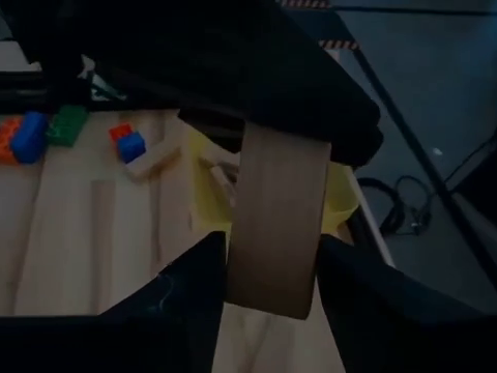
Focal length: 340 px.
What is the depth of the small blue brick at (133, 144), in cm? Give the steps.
True size ~ 3.5 cm
Edge pixels: (119, 152), (143, 140)
Apparent size = sqrt((143 - 119)**2 + (152 - 140)**2) = 27 px
Distance from the camera = focal length * true size / apparent size = 340 * 3.5 / 27 = 44.1 cm
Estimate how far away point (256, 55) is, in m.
0.086
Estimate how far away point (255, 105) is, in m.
0.086
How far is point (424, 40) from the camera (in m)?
2.608
